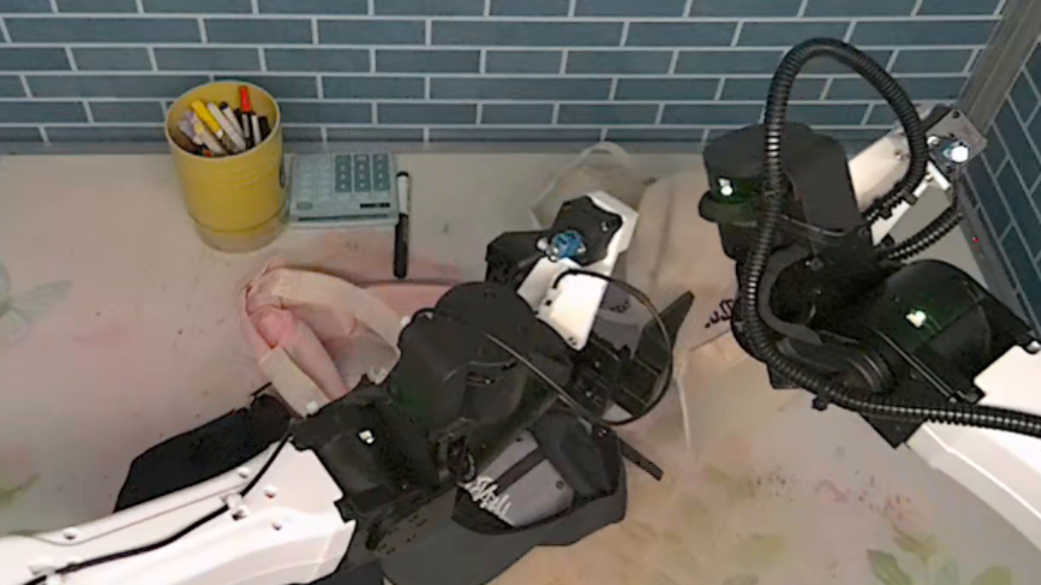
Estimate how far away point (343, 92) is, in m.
1.213
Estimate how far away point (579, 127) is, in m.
1.253
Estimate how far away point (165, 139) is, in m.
1.030
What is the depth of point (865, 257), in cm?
53.9
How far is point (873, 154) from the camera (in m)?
0.618
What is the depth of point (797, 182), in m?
0.505
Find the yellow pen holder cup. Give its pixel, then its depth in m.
(225, 136), 1.097 m
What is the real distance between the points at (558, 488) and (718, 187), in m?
0.473
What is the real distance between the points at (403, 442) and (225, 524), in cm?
12.8
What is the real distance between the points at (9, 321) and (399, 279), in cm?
40.8
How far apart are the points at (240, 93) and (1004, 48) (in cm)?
83.0
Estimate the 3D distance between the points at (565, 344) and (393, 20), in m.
0.585
